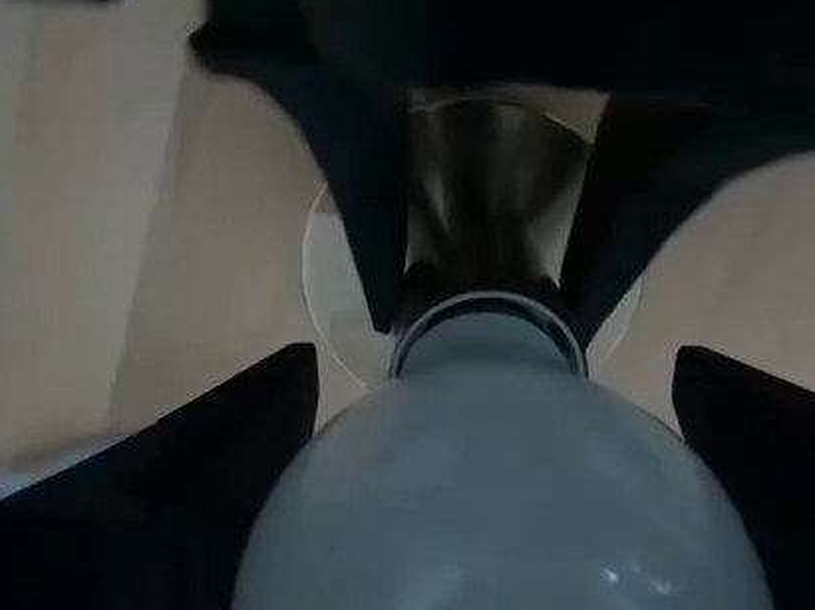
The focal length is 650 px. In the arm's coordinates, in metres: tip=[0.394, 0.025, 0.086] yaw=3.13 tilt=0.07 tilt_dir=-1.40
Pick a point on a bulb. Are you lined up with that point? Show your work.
Bulb: pixel (497, 489)
Where the gripper would land: (491, 365)
Gap right in the image ≈ -0.003 m
Gap up in the image ≈ 0.010 m (measured in the arm's xy plane; from this camera angle, the point appears below the landing spot)
Image right, in the arm's axes = (cos(yaw), sin(yaw)) = (cos(3.13), sin(3.13)) = (-1.000, 0.012)
Image up, in the arm's axes = (-sin(yaw), cos(yaw)) = (-0.012, -1.000)
Move = gap right × image right + gap up × image up = -0.003 × (-1.000, 0.012) + 0.010 × (-0.012, -1.000) = (0.003, -0.010) m
New position = tip + move = (0.394, 0.025) + (0.003, -0.010) = (0.397, 0.015) m
Distance to move = √(0.003² + (-0.010)²) = 0.010 m
Lined up (within 0.02 m)? 0.010 < 0.02, so yes
